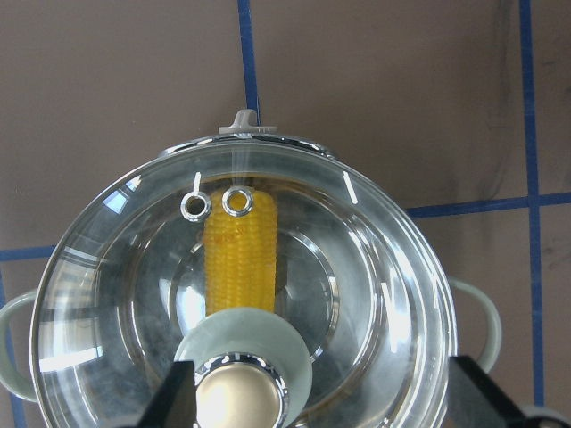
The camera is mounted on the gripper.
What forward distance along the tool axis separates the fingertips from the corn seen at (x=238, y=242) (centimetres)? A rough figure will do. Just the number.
11

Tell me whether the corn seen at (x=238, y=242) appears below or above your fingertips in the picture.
Above

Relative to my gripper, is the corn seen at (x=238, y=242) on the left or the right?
left

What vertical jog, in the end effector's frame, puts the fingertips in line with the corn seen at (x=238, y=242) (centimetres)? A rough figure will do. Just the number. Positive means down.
-3

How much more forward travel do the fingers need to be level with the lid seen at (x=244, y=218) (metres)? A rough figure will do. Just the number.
0.11

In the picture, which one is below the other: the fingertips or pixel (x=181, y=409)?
Pixel (x=181, y=409)

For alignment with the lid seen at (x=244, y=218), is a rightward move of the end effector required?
No

